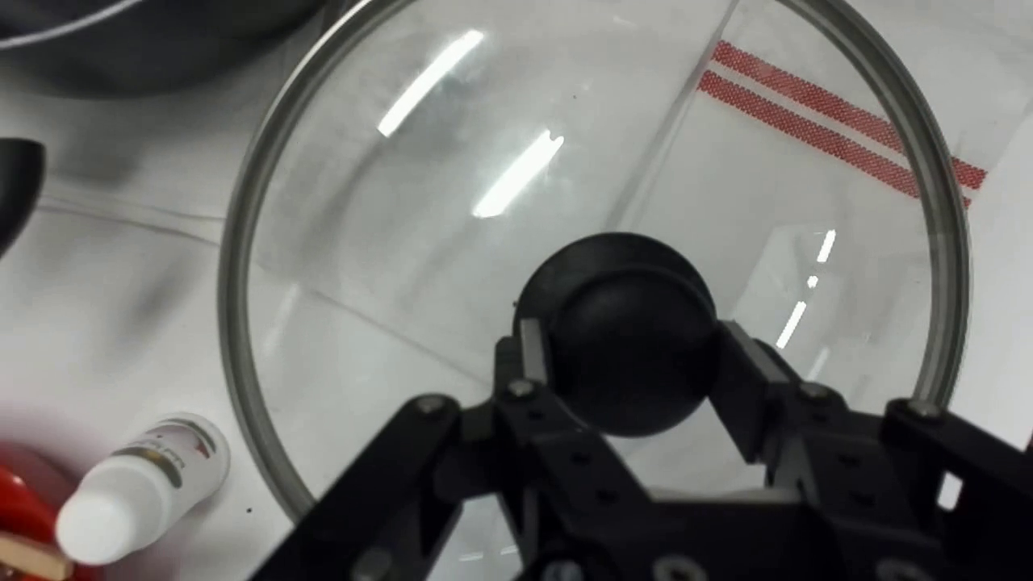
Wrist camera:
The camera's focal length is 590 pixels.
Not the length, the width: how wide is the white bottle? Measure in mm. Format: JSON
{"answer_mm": 39}
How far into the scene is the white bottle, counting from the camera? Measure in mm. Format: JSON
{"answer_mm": 239}
